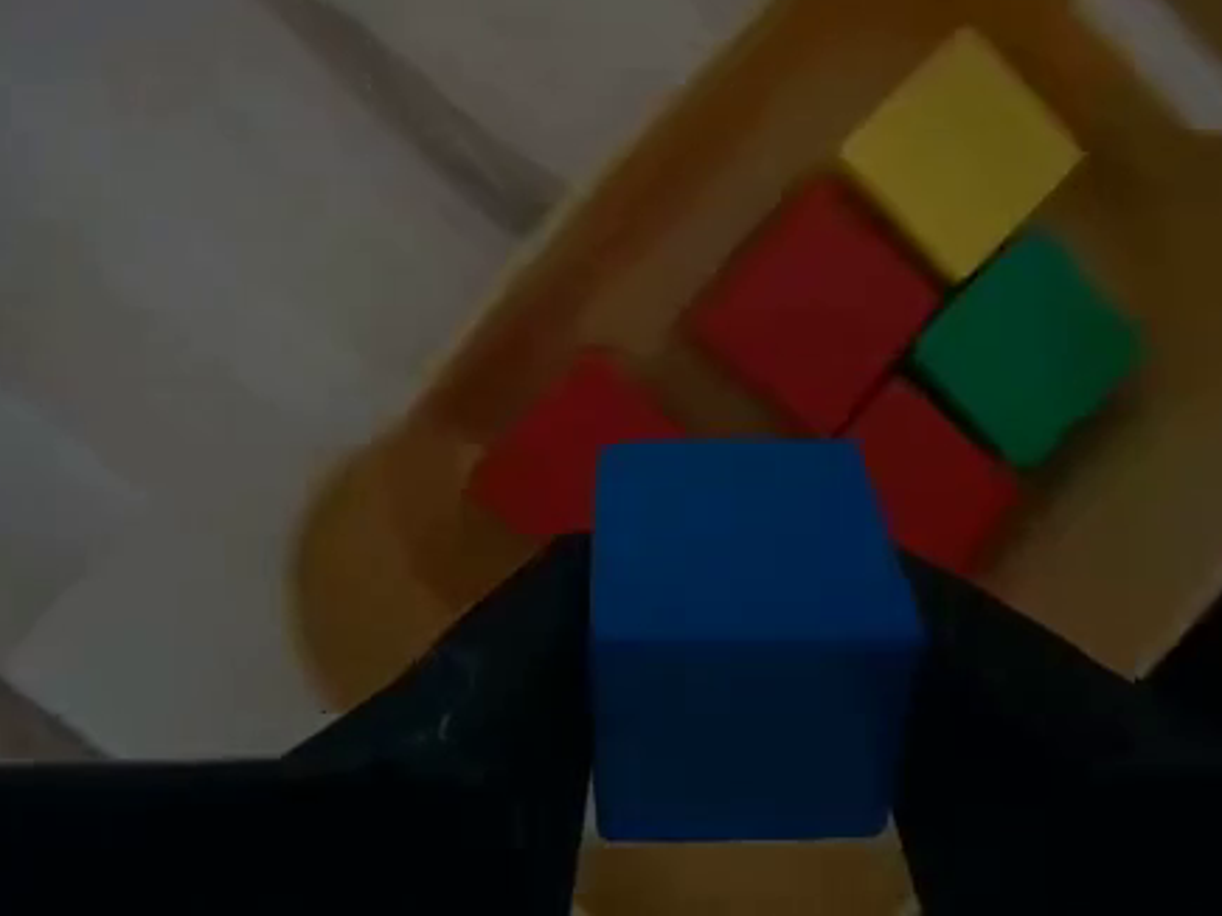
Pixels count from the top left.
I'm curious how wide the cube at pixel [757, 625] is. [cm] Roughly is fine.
3cm.

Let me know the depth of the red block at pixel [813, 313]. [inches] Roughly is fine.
6in.

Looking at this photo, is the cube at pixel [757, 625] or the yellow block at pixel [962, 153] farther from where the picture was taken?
The yellow block.

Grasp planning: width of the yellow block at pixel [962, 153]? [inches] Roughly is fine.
1in.

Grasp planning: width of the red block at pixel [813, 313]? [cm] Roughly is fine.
3cm.

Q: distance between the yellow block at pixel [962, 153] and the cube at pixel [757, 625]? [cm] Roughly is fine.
10cm.

